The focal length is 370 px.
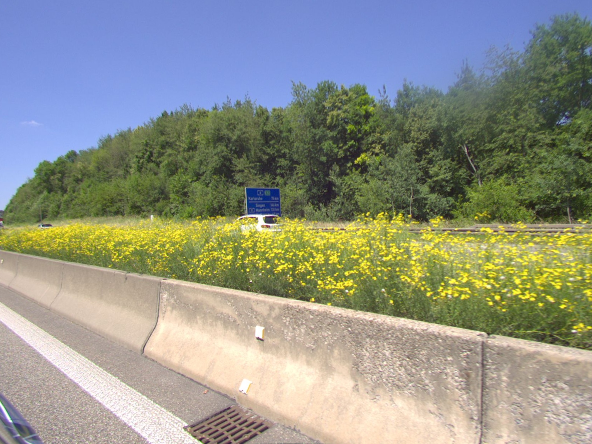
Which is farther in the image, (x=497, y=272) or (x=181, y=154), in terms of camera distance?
(x=181, y=154)

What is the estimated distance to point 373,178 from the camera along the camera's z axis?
40.6m

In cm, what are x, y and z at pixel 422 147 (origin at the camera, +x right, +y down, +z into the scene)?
(1239, -710, 3625)

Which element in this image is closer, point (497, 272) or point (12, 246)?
point (497, 272)

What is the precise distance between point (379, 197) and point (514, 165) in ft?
35.8

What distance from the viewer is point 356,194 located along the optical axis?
3875 cm

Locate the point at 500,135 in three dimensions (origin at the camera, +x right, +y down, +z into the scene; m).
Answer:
(17.44, -7.20, 31.62)

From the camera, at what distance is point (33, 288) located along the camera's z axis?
762 cm

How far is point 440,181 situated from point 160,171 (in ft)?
179

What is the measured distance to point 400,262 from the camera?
115 inches

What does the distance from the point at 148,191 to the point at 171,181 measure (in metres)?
5.69

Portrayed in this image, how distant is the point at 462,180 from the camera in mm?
35534

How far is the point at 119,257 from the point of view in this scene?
19.8 ft

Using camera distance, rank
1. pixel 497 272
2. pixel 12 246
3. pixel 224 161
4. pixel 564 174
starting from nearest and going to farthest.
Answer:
pixel 497 272
pixel 12 246
pixel 564 174
pixel 224 161

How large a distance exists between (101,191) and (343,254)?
80334 mm

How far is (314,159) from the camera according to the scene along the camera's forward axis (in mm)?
49707

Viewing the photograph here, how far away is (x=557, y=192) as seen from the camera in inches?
878

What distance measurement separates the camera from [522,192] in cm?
2492

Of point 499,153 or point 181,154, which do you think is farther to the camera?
point 181,154

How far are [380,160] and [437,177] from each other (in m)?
6.93

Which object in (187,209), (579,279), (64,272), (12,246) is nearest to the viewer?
(579,279)

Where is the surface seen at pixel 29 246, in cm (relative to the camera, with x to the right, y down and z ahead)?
(-652, 59, 898)

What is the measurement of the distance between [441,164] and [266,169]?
89.3 feet
